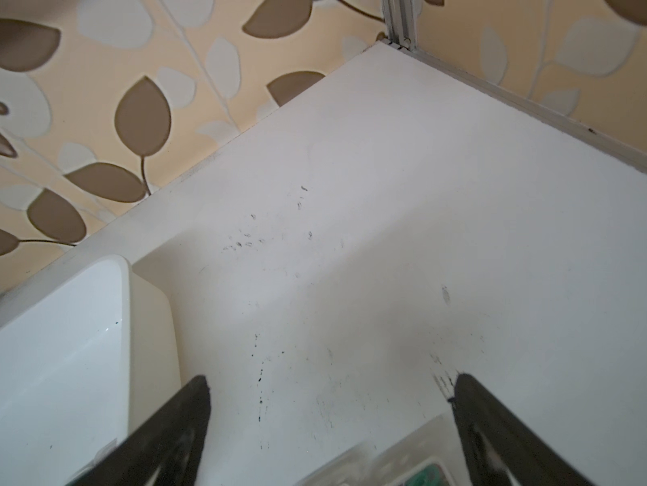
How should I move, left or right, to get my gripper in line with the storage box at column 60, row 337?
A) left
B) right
A)
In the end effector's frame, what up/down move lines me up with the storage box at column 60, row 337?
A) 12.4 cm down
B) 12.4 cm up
A)
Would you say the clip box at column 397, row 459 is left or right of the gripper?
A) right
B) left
A)
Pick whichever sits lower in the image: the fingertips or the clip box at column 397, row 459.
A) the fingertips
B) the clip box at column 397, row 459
B)
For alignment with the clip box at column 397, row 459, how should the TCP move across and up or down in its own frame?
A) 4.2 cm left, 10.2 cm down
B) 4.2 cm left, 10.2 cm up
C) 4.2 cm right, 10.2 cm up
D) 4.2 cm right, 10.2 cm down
D)
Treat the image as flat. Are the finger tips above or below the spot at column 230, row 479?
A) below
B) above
B)
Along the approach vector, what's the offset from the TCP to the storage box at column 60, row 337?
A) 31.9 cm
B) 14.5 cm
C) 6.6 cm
B)
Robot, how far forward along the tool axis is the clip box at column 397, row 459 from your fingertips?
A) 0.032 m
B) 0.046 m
A)
